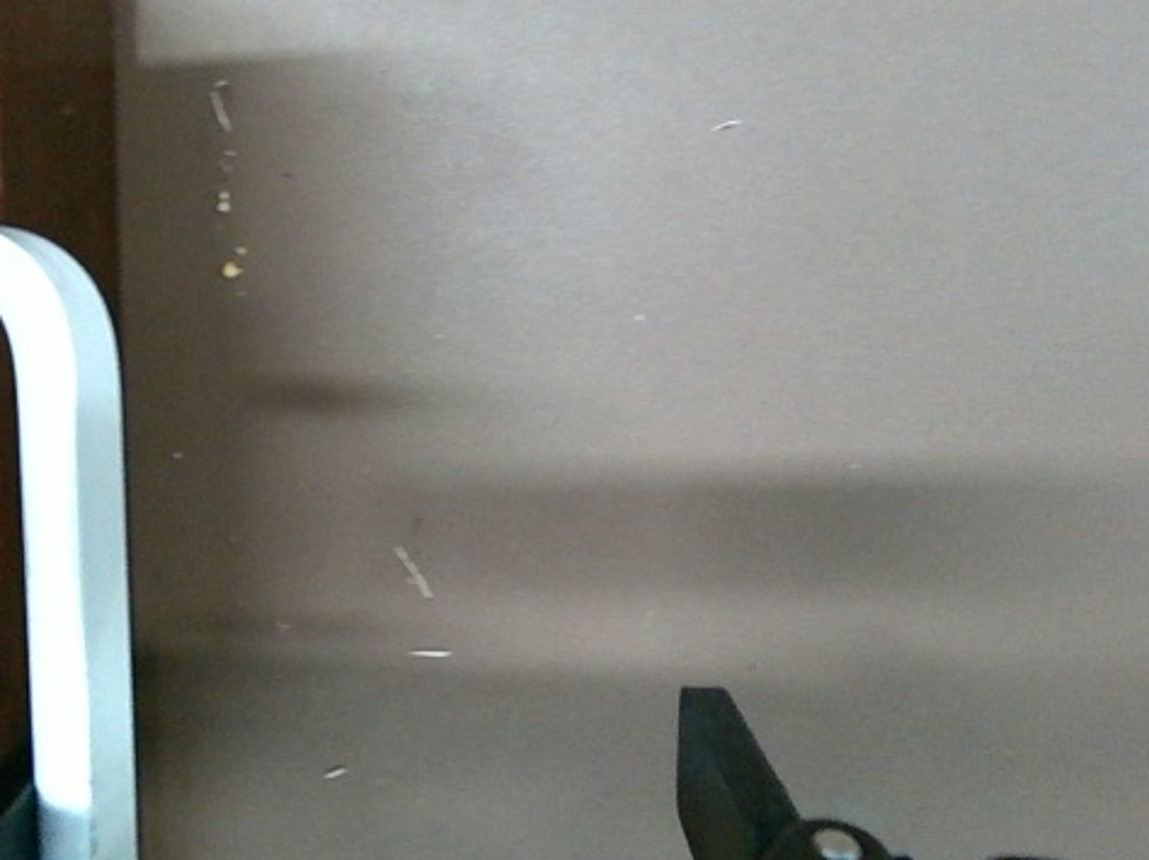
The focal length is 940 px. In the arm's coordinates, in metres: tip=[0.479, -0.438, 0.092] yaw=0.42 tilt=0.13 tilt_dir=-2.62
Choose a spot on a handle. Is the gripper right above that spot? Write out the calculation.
Handle: pixel (49, 306)
Where the gripper would land: (474, 540)
Offset right in the image ~ -0.031 m
Offset up in the image ~ 0.074 m
Image right, in the arm's axes = (cos(yaw), sin(yaw)) = (cos(0.42), sin(0.42)) = (0.913, 0.408)
Image up, in the arm's axes = (-sin(yaw), cos(yaw)) = (-0.408, 0.913)
Move = offset right * image right + offset up * image up = -0.031 * (0.913, 0.408) + 0.074 * (-0.408, 0.913) = (-0.058, 0.055) m
Target = tip + move = (0.479, -0.438) + (-0.058, 0.055) = (0.421, -0.383) m
Length of the move = sqrt((-0.058)**2 + 0.055**2) = 0.080 m
Lined up (within 0.02 m)? 0.080 >= 0.02, so no
